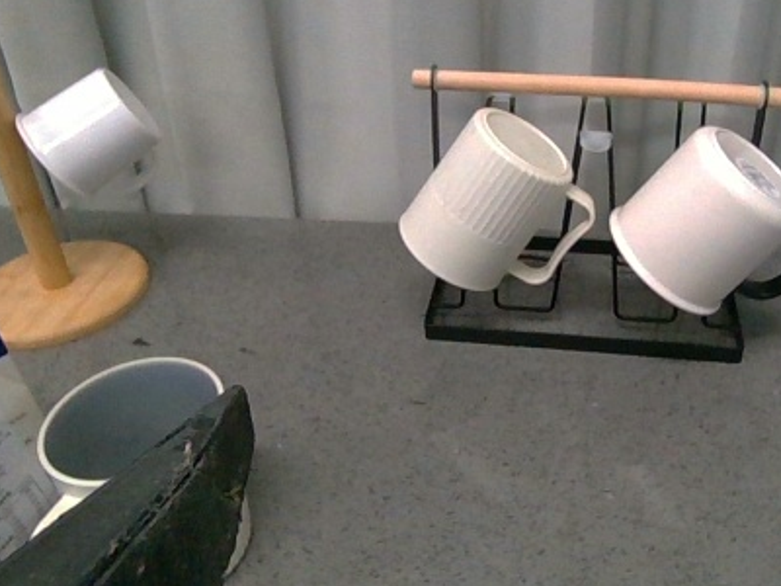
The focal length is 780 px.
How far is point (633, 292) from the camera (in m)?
0.605
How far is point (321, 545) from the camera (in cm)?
41.1
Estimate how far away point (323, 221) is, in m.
0.707
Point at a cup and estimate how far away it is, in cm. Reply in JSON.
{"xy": [498, 184], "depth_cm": 47.3}
